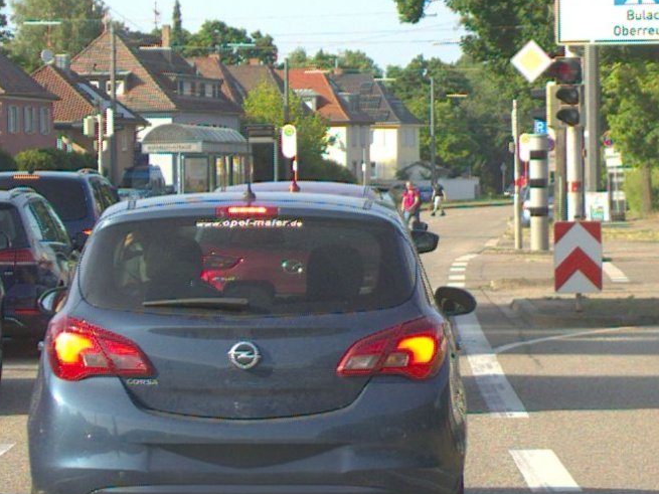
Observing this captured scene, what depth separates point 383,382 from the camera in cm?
1283

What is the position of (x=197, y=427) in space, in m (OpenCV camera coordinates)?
(-0.49, 0.66, 12.78)

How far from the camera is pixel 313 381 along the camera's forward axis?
12.8m

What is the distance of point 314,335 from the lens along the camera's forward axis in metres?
12.8

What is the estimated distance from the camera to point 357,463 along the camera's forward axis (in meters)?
12.8

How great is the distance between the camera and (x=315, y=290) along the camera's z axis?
42.4ft

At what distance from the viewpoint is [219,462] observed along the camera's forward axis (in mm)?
12954

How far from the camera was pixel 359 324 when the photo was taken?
12.9 meters

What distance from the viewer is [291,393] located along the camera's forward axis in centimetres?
1279

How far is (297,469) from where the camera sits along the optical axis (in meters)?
12.8

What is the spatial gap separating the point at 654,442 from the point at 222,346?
7786 millimetres

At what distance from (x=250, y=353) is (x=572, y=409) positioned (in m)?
10.5

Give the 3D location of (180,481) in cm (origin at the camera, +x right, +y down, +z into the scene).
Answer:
(-55, 86, 1277)

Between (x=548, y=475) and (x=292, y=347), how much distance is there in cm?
543

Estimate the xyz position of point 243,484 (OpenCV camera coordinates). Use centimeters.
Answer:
(-32, 87, 1276)

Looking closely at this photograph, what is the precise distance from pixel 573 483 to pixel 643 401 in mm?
6561
